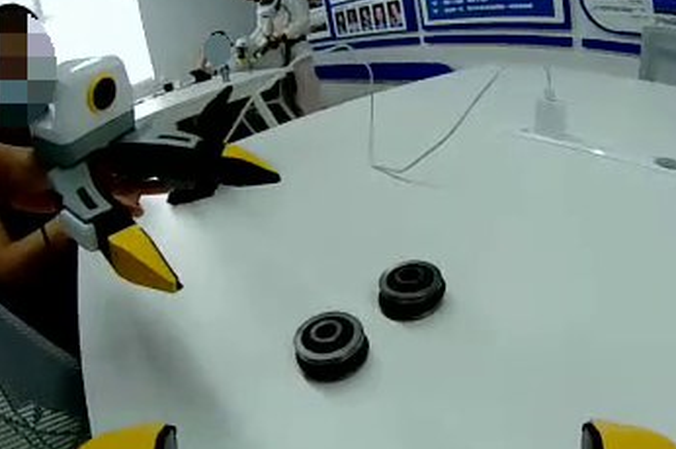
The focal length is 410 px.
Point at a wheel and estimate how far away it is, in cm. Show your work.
Location: (329, 344)
Edges: (296, 355), (366, 337)
Apparent size = sqrt((366 - 296)^2 + (355 - 337)^2) = 72 px
Real size ≈ 4.1 cm
Depth = focal length * real size / apparent size = 410 * 4.1 / 72 = 23.3 cm
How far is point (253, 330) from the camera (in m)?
0.274
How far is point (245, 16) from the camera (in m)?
4.006
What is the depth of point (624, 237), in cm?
30.0
